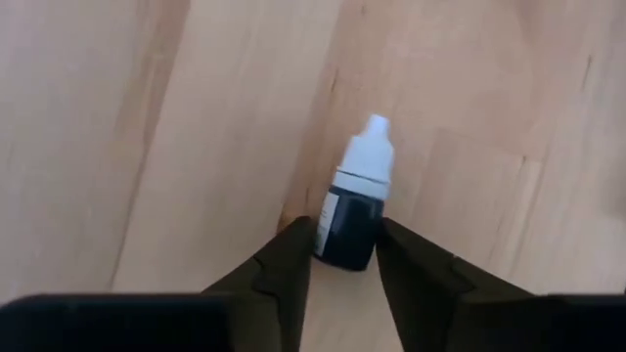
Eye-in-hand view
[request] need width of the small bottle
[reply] 0.7 inches.
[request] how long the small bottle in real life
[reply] 1.9 inches.
